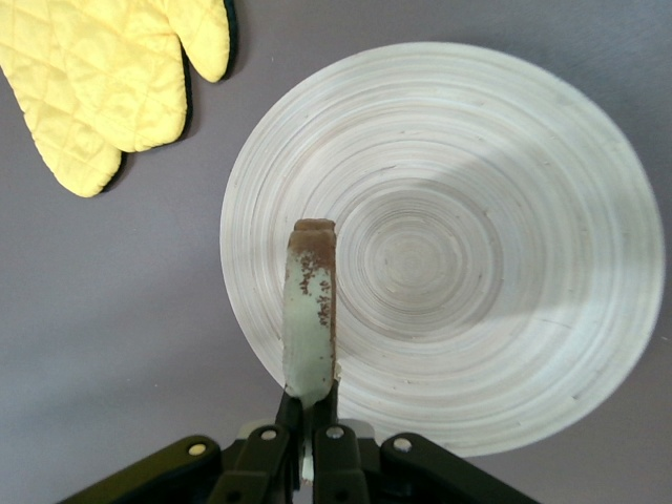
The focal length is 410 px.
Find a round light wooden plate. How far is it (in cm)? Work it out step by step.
Position in the image: (503, 189)
Edge pixels: (248, 139), (643, 351)
Size in the image = sqrt((643 - 248)^2 + (351 - 139)^2) = 448 px
Actual size: about 29.5 cm
Depth = focal length * actual size / size in the image = 410 * 29.5 / 448 = 27.0 cm
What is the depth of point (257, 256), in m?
0.335
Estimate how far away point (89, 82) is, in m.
0.350
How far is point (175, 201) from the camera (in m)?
0.383
